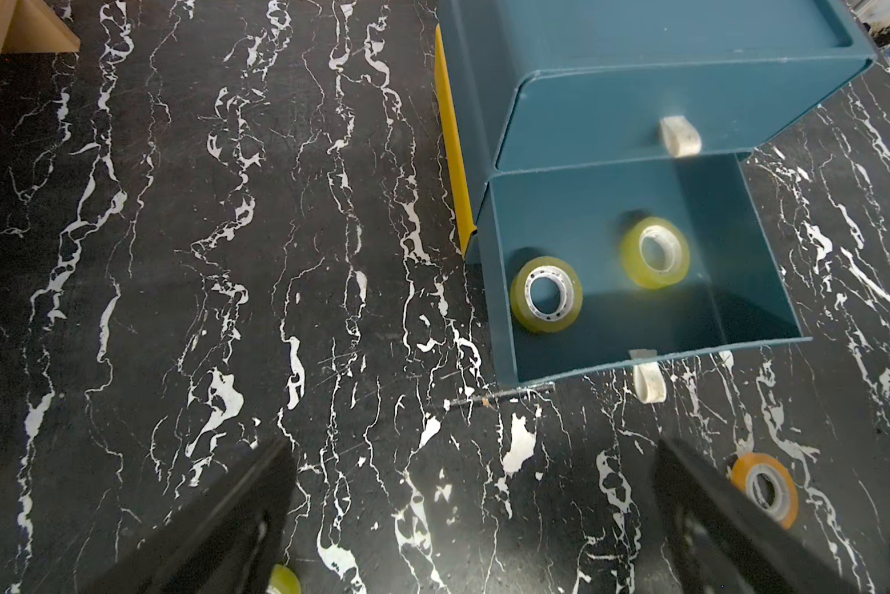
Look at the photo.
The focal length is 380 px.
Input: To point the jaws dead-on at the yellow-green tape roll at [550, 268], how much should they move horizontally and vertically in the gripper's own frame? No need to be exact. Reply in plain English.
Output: The sideways and vertical offset from the gripper's axis to the yellow-green tape roll at [550, 268] is 5 centimetres to the right and 5 centimetres down.
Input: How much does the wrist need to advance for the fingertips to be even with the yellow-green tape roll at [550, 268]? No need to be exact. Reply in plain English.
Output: The forward offset of the yellow-green tape roll at [550, 268] from the gripper's fingertips along the approach axis is 18 centimetres.
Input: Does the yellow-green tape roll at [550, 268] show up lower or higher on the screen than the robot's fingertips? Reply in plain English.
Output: The yellow-green tape roll at [550, 268] is higher in the image.
